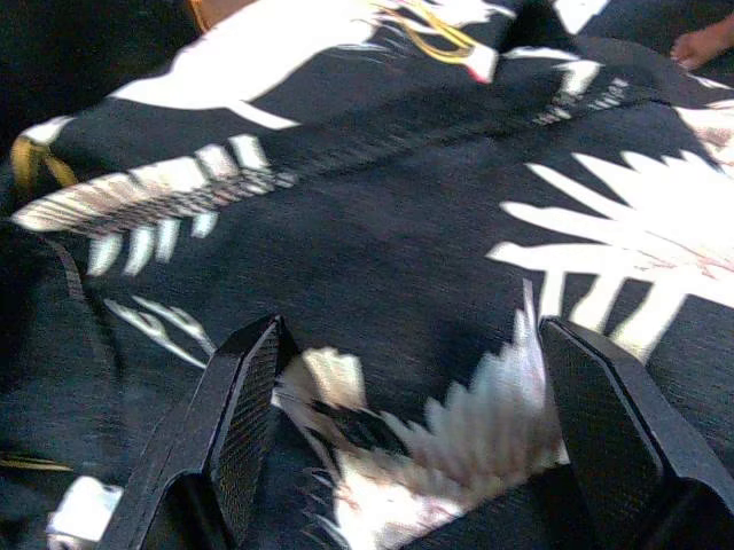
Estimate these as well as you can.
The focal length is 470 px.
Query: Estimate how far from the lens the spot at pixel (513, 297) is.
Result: approx. 0.106m
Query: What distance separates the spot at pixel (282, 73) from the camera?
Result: approx. 0.122m
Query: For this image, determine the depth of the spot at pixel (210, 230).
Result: approx. 0.112m
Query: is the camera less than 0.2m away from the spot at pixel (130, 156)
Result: yep
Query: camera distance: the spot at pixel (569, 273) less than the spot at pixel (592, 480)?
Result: nope
